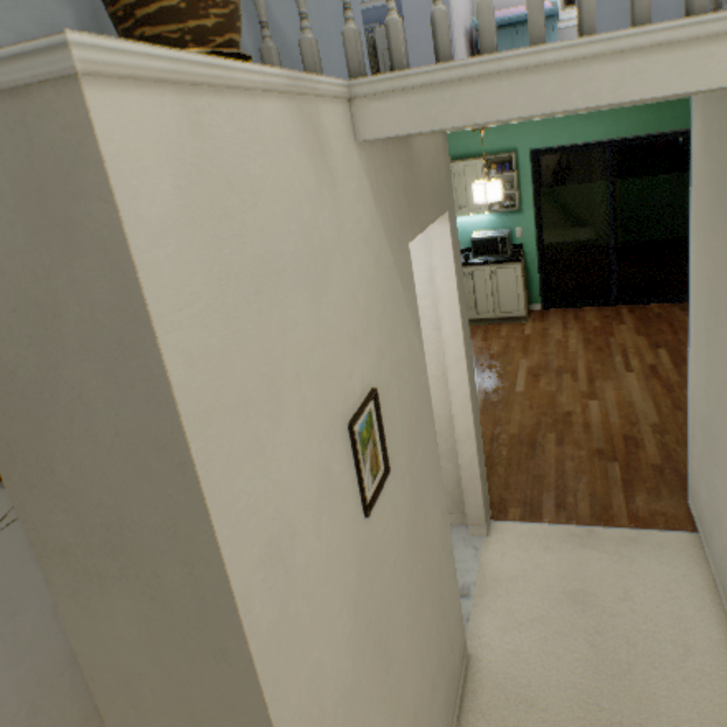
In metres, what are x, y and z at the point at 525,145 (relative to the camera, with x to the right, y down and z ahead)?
(2.06, -2.77, 6.23)

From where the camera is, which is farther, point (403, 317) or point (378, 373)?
point (403, 317)

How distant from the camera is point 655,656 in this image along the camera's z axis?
8.44 ft

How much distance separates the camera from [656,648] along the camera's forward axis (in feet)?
8.54

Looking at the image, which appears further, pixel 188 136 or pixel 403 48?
pixel 403 48

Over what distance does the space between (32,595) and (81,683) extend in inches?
20.3

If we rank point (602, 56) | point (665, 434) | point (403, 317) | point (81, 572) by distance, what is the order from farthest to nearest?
point (665, 434), point (403, 317), point (602, 56), point (81, 572)

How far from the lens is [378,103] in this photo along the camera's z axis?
1443 millimetres

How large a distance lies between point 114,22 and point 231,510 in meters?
0.94

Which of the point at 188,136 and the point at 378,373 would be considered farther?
the point at 378,373

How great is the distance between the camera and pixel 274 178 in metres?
1.10

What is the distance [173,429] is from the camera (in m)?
0.88

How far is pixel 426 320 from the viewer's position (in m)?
3.10

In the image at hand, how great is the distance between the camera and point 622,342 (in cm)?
568

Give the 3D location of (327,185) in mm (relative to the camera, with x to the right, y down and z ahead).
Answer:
(-90, -467, 1338)

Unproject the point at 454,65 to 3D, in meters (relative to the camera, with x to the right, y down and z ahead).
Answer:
(0.25, -0.81, 1.32)

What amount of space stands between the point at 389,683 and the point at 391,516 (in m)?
0.47

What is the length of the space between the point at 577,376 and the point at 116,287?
504cm

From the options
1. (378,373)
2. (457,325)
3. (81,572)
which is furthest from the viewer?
(457,325)

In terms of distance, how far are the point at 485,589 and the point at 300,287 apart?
2.55 m

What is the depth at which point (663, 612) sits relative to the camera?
2757 mm

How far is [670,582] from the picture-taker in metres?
2.90

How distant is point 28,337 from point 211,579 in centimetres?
51
